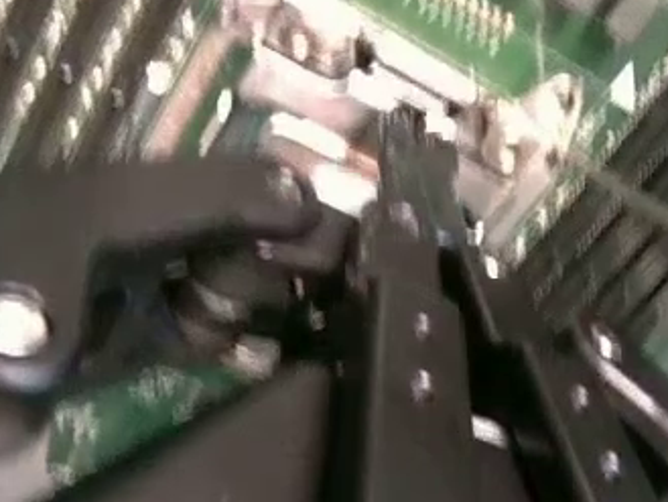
Estimate the distance from the camera to the spot at pixel column 356, row 281.

10.4 cm.

If I'm looking through this camera, how far away is the spot at pixel column 313, row 244?

11.5 cm.

Verify: the spot at pixel column 535, row 49 has smaller depth from the camera than the spot at pixel column 185, row 442.

No.

Distance of the spot at pixel column 98, row 131 from the lens?

15.5 cm.

Looking at this photo, what's the depth of the spot at pixel column 654, row 427?

10.7 cm.

